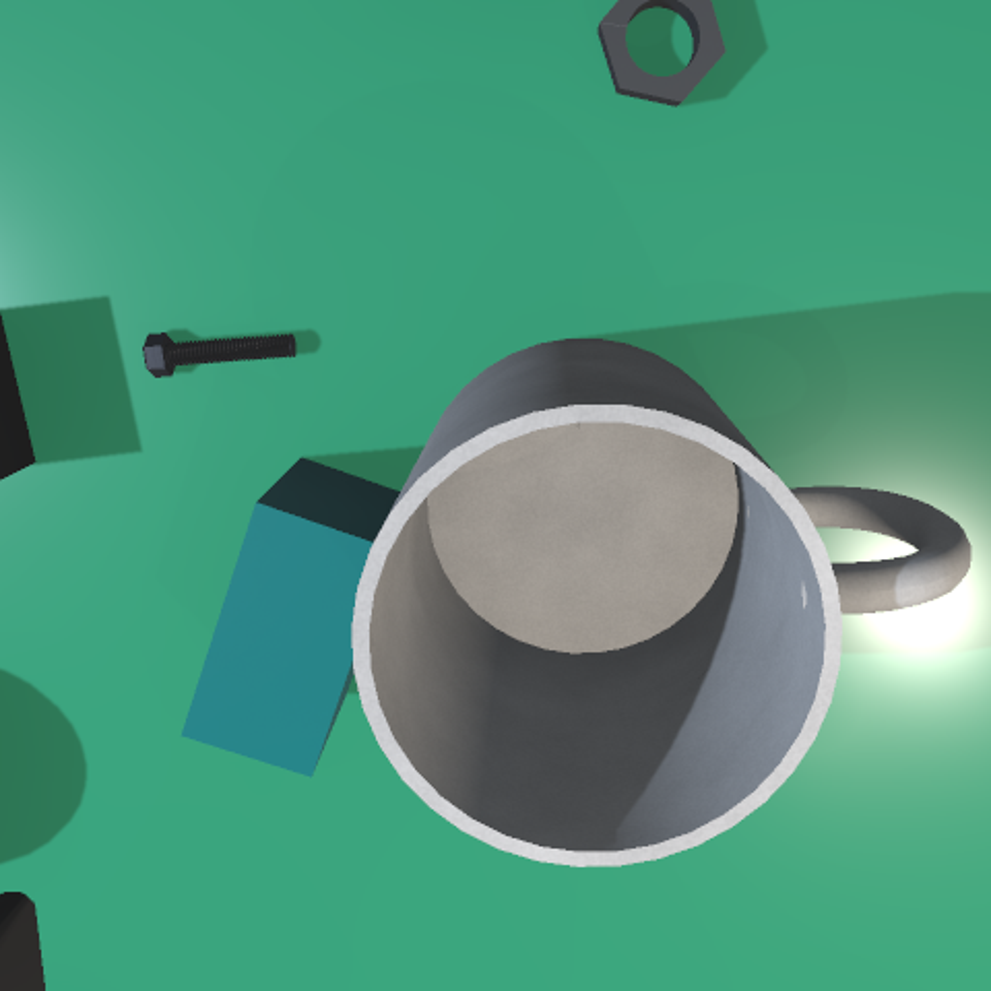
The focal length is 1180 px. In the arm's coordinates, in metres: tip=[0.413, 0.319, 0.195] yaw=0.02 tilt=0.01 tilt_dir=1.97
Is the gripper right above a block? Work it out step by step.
Block: at (290, 620)
Spot straight below the gripper: (588, 459)
Offset right in the picture ≈ -0.068 m
Offset up in the picture ≈ -0.028 m
Picture right, in the arm's axes = (cos(yaw), sin(yaw)) = (cos(0.02), sin(0.02)) = (1.000, 0.020)
Picture up, in the arm's axes = (-sin(yaw), cos(yaw)) = (-0.020, 1.000)
Move = offset right · picture right + offset up · picture up = -0.068 · (1.000, 0.020) + (-0.028) · (-0.020, 1.000) = (-0.067, -0.029) m
Target = tip + move = (0.413, 0.319) + (-0.067, -0.029) = (0.346, 0.290) m
Length of the move = √((-0.067)² + (-0.029)²) = 0.073 m
Lined up (within 0.02 m)? 0.073 ≥ 0.02, so no
